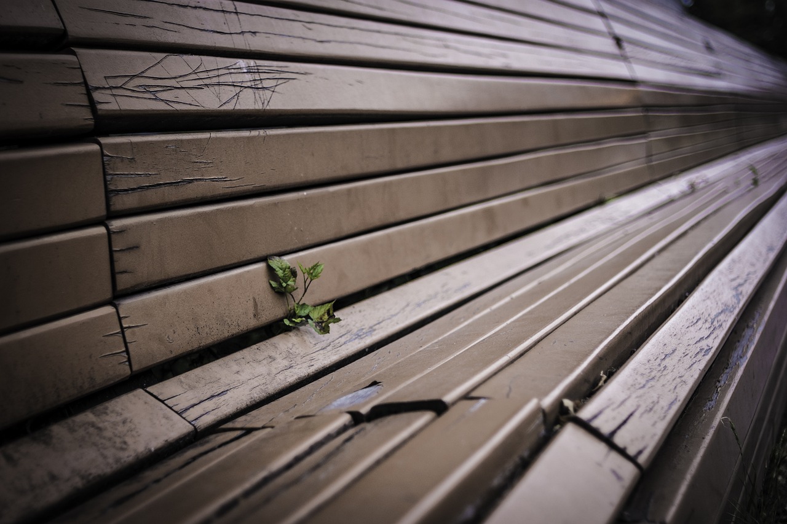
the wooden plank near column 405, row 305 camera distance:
103 centimeters
